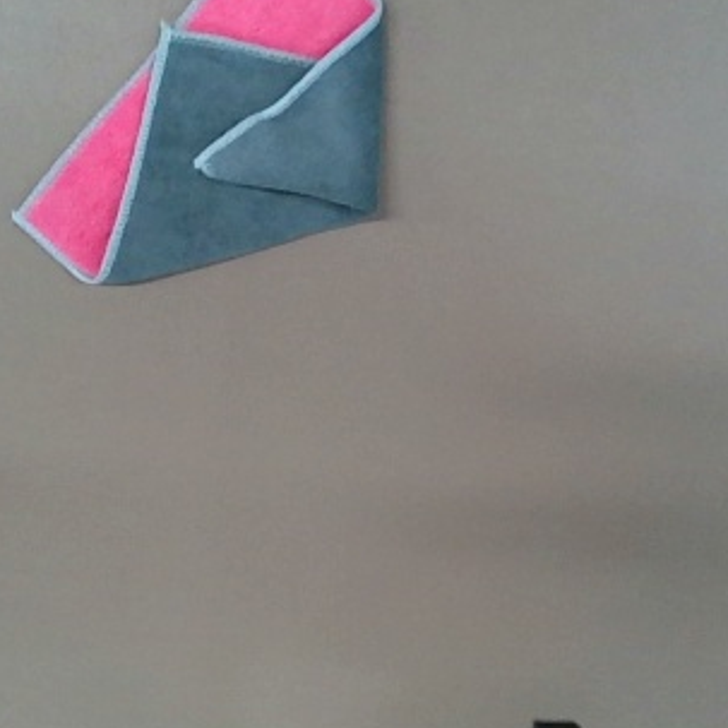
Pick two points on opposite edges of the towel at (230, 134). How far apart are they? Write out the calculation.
True size ≈ 14.7 cm
Edge pixels: (147, 62), (338, 228)
Size in pixels = √((338 - 147)² + (228 - 62)²) = 253 px
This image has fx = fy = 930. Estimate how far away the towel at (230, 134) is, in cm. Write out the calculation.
Distance from the camera = focal length · true size / size in pixels = 930 · 14.7 / 253 = 54.0 cm
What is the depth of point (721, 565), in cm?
62.2
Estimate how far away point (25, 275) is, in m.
0.578
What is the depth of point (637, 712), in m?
0.652
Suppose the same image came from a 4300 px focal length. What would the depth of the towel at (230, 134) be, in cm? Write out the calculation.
Distance from the camera = focal length · true size / size in pixels = 4300 · 14.7 / 253 = 249.8 cm
